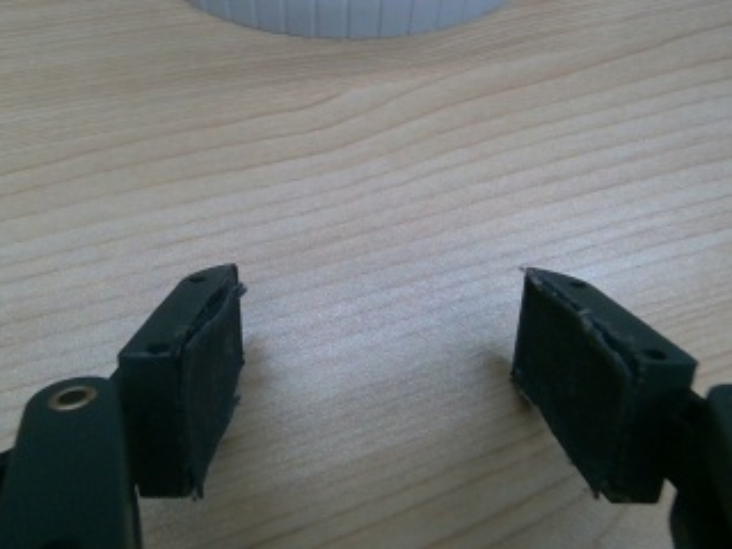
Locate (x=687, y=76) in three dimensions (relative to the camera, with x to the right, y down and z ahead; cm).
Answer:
(10.1, -6.3, 16.3)

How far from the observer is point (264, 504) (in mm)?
92

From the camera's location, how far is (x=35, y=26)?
6.28 inches

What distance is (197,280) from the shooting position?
0.09m

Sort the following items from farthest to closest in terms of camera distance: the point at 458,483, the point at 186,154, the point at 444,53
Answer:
the point at 444,53, the point at 186,154, the point at 458,483

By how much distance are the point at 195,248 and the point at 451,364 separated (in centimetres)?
6.7

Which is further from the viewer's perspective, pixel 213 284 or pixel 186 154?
pixel 186 154

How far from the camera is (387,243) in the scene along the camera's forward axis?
12.4 centimetres

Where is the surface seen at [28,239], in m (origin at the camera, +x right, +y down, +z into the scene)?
(-0.084, -0.009, 0.118)

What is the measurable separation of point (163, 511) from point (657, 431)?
0.08 metres

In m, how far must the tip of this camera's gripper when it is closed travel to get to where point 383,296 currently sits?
0.004

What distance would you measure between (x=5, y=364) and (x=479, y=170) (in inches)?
4.89

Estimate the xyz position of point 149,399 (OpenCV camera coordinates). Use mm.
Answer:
(-28, 16, 63)

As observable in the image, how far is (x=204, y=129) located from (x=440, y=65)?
7.7 centimetres

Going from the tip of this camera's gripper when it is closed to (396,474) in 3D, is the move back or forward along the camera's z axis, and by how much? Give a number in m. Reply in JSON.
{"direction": "back", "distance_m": 0.017}

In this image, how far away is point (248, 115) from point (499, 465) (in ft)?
0.37

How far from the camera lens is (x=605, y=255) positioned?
126 millimetres

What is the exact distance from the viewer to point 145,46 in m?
0.16

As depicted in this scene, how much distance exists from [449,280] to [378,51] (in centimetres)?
8.6

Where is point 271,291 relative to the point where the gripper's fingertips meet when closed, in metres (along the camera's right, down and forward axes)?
(-0.024, -0.004, 0.001)

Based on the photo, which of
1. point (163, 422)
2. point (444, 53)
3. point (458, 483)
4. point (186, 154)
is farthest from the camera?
point (444, 53)

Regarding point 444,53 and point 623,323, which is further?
point 444,53

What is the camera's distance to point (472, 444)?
10.1 cm

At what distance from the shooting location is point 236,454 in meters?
0.10

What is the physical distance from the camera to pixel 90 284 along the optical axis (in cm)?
11.3

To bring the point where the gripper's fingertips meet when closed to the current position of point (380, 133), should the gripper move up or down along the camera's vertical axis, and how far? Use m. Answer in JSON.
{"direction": "up", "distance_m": 0.048}

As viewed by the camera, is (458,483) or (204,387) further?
(458,483)
